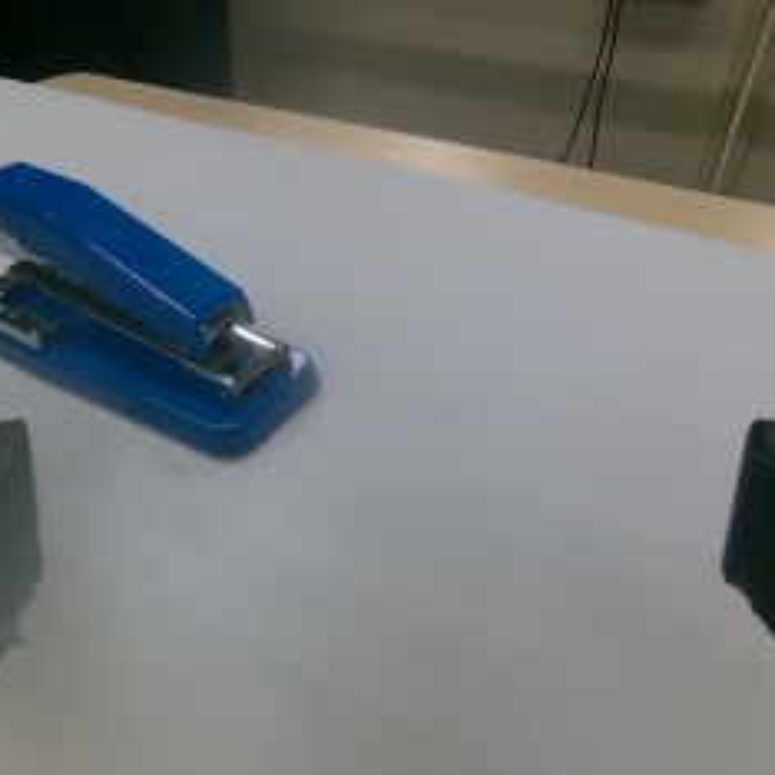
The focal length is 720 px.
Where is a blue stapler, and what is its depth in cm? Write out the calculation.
Location: (107, 312)
Edges: (87, 395), (166, 238)
Size in the image = sqrt((166 - 87)^2 + (395 - 238)^2) = 176 px
Physical size: about 5.7 cm
Distance from the camera = focal length * physical size / size in the image = 720 * 5.7 / 176 = 23.3 cm
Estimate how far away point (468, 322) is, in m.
0.268
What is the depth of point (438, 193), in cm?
35.7
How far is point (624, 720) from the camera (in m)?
0.150
